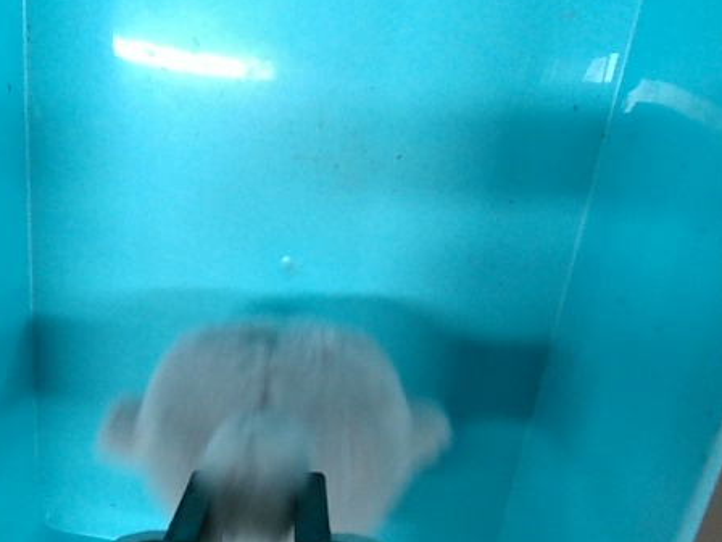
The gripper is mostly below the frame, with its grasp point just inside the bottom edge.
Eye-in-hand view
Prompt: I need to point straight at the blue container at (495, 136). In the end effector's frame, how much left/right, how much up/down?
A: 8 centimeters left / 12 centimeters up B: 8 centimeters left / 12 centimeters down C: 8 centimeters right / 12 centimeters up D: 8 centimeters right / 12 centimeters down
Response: C

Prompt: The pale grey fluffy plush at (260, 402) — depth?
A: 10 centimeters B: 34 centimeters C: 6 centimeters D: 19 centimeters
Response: D

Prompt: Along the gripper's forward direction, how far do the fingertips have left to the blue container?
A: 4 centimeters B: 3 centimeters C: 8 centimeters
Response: C

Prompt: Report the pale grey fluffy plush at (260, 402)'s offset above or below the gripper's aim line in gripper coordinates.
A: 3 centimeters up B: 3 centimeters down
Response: A

